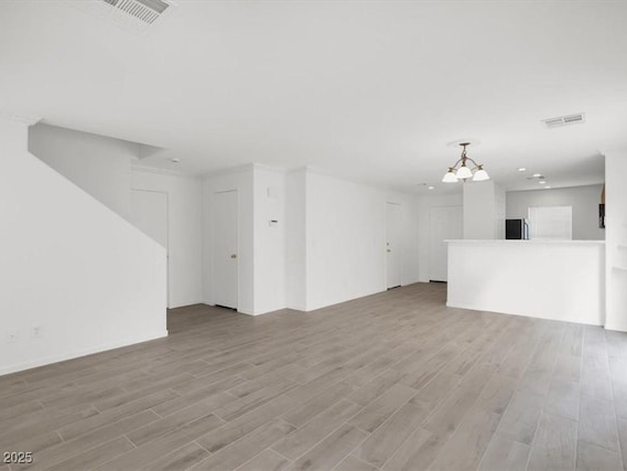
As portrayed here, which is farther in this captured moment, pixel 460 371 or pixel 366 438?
pixel 460 371

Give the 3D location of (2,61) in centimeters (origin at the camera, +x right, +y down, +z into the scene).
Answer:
(-215, -121, 242)

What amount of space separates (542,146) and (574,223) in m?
5.37

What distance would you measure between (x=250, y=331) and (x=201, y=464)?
283 cm

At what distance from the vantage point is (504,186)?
830 centimetres

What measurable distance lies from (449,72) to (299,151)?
2669 millimetres

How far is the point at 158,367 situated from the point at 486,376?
10.7 feet

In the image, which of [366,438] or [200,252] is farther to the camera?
[200,252]

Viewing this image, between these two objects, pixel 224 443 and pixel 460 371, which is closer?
pixel 224 443

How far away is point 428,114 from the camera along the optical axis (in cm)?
335

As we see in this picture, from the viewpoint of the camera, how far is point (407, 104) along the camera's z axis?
3.10 m

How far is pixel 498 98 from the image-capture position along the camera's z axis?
2.95 m

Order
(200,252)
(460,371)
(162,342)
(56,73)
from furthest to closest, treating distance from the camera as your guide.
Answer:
(200,252)
(162,342)
(460,371)
(56,73)

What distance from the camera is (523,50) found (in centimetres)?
216

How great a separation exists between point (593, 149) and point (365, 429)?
16.3 ft

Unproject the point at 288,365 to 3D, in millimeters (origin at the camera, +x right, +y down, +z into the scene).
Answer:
(-258, 1343, 3519)

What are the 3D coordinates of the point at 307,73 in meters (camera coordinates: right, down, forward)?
(-0.04, -1.20, 2.53)

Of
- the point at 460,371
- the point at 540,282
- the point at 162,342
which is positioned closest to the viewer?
the point at 460,371

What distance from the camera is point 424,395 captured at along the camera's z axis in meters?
2.81

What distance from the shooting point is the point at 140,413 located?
2.63 metres

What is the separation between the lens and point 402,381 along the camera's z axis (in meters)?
3.09

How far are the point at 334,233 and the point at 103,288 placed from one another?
13.0 ft

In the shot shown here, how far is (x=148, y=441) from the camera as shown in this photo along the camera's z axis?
225cm
